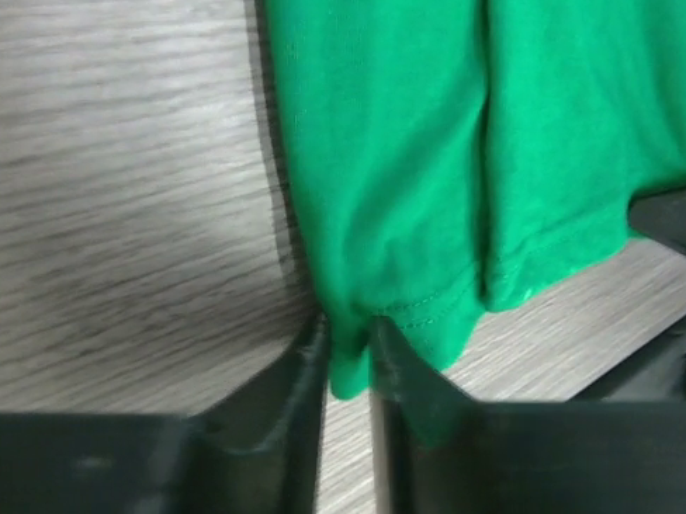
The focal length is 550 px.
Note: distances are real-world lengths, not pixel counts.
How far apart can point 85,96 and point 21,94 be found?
0.40 inches

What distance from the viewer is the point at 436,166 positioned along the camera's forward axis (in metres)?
0.15

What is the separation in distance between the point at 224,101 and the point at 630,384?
0.907 feet

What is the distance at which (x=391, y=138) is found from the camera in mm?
144

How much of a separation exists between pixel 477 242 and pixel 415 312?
0.03m

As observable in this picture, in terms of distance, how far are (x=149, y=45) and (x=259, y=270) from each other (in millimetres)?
55

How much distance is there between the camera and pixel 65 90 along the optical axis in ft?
0.33

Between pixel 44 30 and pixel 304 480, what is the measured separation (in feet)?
0.28

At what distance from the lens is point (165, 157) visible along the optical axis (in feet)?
0.37

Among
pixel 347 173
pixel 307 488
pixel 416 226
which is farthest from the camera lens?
pixel 416 226

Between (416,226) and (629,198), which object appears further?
(629,198)

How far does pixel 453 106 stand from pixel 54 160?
0.332 ft

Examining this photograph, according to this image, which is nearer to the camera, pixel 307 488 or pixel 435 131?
pixel 307 488

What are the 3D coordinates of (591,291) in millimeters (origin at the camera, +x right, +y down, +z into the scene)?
(110, 15, 240)

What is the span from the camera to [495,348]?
208 mm

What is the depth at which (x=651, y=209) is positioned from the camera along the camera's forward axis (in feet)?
0.71

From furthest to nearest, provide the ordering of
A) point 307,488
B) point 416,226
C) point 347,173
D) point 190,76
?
point 416,226, point 347,173, point 190,76, point 307,488

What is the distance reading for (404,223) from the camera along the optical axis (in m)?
0.15

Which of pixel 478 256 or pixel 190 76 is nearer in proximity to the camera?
pixel 190 76

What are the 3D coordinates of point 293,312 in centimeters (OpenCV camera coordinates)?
(-1.3, 1.5, 14.6)

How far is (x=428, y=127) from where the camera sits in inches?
5.91

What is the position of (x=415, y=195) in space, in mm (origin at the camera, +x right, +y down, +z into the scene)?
(20, -17, 150)

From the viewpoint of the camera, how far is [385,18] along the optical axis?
0.13 meters
